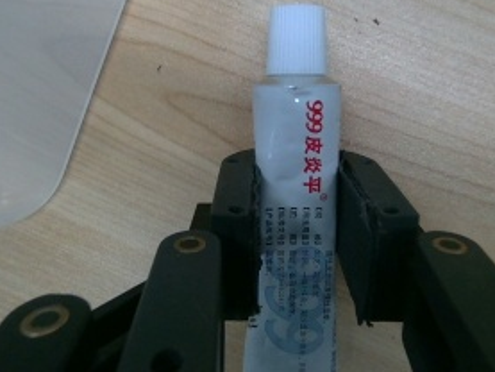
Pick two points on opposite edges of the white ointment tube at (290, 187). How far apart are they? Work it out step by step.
Physical size ≈ 1.6 cm
Opposite edges: (260, 187), (337, 189)
Size in pixels = √((337 − 260)² + (189 − 187)²) = 77 px
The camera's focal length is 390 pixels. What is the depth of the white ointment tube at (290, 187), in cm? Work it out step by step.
Depth = focal length × physical size ÷ size in pixels = 390 × 1.6 ÷ 77 = 8.1 cm
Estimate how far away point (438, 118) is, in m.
0.106
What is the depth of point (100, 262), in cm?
12.1
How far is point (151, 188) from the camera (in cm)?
11.6
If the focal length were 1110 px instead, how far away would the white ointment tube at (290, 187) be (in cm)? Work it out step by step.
Depth = focal length × physical size ÷ size in pixels = 1110 × 1.6 ÷ 77 = 23.1 cm
